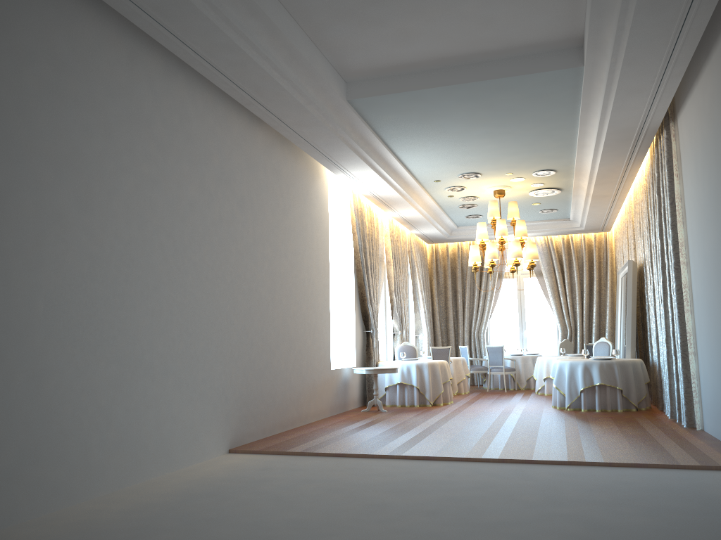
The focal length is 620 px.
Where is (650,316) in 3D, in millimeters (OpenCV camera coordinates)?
(5089, 808, 10941)

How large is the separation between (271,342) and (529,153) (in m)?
5.44

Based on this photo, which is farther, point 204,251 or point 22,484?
point 204,251

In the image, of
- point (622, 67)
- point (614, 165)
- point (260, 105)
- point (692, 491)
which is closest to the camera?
point (692, 491)

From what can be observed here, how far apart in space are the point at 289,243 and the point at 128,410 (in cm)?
407

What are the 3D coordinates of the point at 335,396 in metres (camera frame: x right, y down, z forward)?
(-0.43, 2.17, 10.66)

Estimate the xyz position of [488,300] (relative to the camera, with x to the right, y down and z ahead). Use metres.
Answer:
(3.57, 0.85, 17.35)

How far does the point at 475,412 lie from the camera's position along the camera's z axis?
10547mm

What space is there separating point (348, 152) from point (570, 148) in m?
3.74

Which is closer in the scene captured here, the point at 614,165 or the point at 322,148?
the point at 322,148

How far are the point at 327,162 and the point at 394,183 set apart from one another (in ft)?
6.51

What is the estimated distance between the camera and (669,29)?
5.87 m

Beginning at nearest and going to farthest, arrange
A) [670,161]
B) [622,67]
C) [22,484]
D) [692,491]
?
[22,484] → [692,491] → [622,67] → [670,161]

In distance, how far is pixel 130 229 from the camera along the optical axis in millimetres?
5718

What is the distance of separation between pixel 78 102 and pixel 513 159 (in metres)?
7.56

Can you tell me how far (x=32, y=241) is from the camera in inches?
182

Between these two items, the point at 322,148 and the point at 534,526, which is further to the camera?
the point at 322,148

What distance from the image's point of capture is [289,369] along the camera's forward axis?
29.2 feet

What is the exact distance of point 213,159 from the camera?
7211 millimetres

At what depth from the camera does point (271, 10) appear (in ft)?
19.6

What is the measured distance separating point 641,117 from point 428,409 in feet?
19.5

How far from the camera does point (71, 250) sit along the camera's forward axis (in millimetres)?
5004

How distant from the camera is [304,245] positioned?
9.70m
